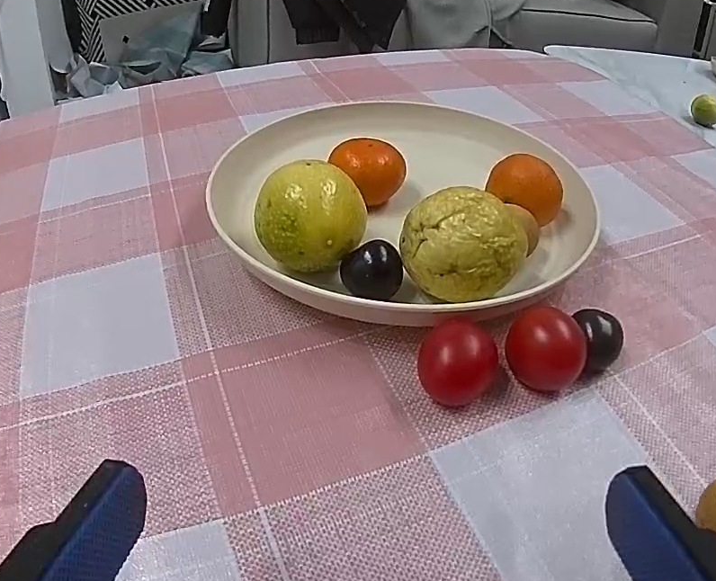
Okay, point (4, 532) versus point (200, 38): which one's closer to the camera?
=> Point (4, 532).
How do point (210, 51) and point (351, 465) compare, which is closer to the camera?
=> Point (351, 465).
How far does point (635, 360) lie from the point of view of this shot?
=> 215 millimetres.
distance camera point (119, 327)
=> 225 millimetres.
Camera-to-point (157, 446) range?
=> 182 millimetres.
